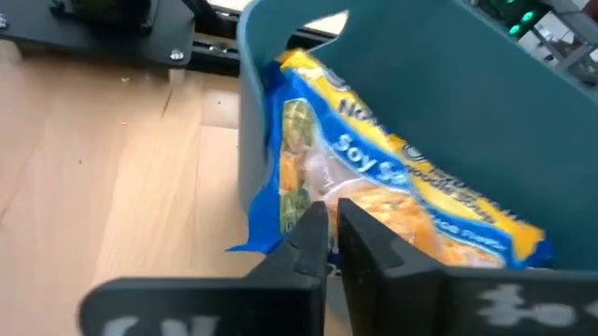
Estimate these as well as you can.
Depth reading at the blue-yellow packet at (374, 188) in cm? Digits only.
12.6
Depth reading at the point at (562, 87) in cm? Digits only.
19.5
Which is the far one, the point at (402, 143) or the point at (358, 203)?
point at (402, 143)
